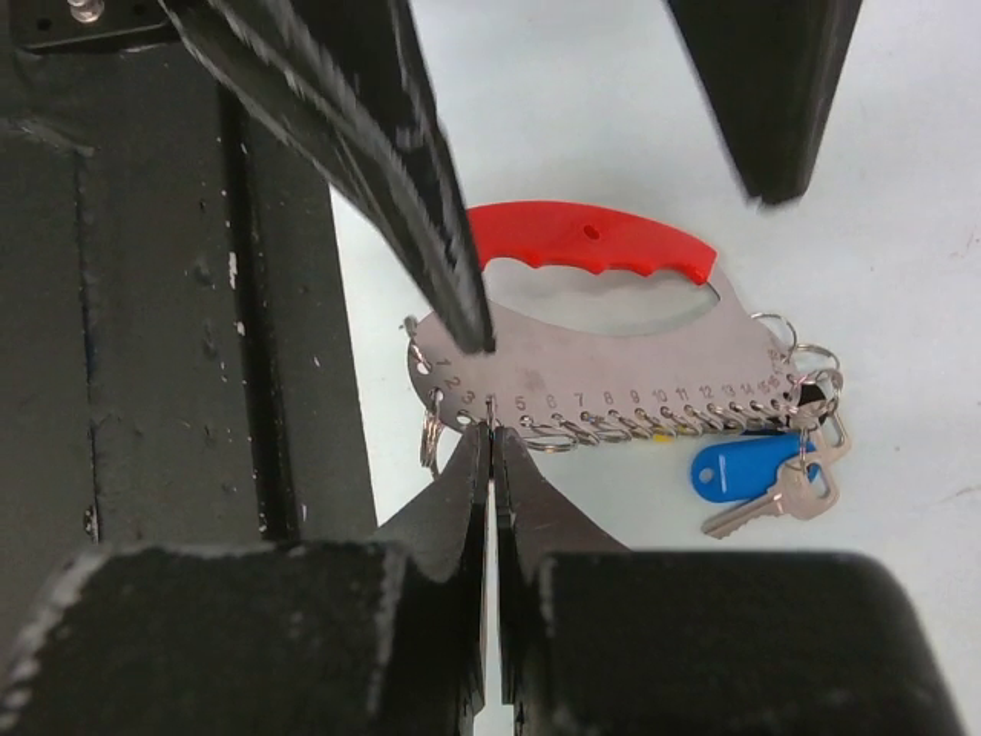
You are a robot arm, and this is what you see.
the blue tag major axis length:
3.3 centimetres
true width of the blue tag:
2.2 centimetres
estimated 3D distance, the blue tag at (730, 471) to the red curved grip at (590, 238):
10.0 centimetres
